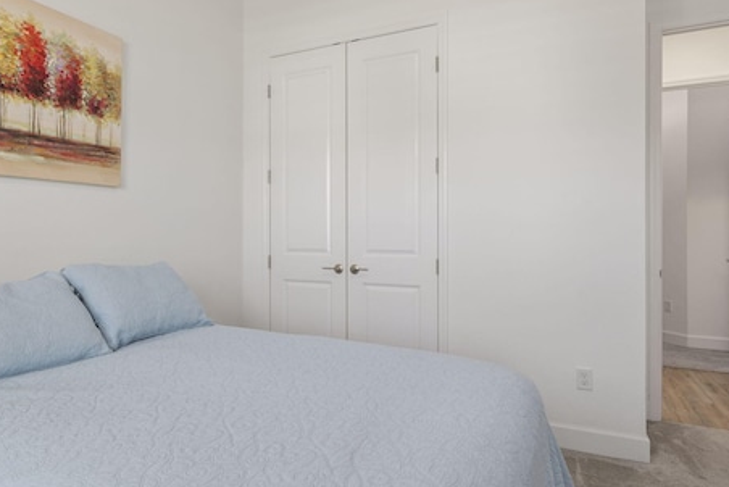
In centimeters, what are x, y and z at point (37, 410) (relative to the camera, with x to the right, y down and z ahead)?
(-84, 43, 115)

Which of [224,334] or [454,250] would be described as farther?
[454,250]

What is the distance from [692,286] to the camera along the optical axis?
5.01 metres

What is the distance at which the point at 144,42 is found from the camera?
253 centimetres

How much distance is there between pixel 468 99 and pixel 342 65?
865 mm

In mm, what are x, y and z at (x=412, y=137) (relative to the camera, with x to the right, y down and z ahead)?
(282, -652, 2984)

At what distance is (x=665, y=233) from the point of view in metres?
5.18

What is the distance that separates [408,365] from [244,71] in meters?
2.61

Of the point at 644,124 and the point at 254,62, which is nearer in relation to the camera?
the point at 644,124

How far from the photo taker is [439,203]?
292 centimetres

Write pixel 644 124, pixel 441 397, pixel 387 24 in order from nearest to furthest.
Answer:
pixel 441 397 → pixel 644 124 → pixel 387 24

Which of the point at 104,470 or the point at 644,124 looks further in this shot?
the point at 644,124

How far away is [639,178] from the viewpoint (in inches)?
100

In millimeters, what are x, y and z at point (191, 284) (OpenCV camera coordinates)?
(-1101, 260, 2921)

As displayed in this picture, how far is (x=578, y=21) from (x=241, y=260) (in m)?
2.53

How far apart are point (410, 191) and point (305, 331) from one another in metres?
1.20

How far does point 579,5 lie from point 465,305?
172 cm

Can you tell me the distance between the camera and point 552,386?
2.73 metres

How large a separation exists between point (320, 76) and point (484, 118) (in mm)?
1136

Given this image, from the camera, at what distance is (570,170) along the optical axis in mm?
2671

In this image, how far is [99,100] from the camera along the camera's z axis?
2220 millimetres

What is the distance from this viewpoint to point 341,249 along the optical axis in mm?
3189

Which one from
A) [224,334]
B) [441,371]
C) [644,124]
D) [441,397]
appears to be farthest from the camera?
[644,124]
